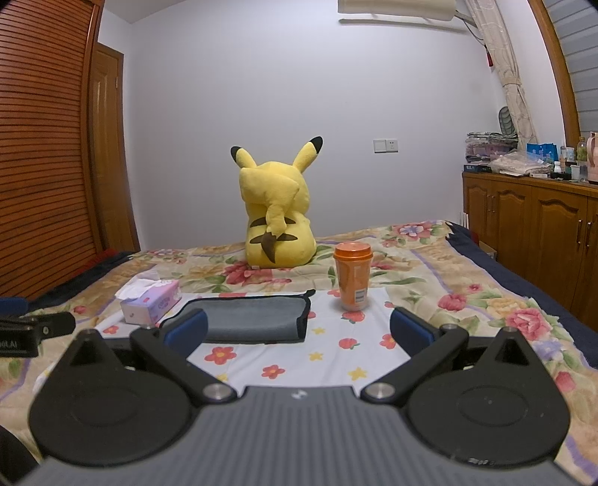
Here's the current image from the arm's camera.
[request] Check the photo: how much farther is point [323, 350] than point [502, 383]?
[reply] 40.8 centimeters
[request] Check the photo: how much farther is point [358, 29] than point [79, 326]?
[reply] 101.0 centimeters
[request] Check the photo: how much farther is point [210, 27] than point [213, 323]?
[reply] 104.3 centimeters
[request] the depth at point [185, 364]?
[reply] 6.6 centimeters
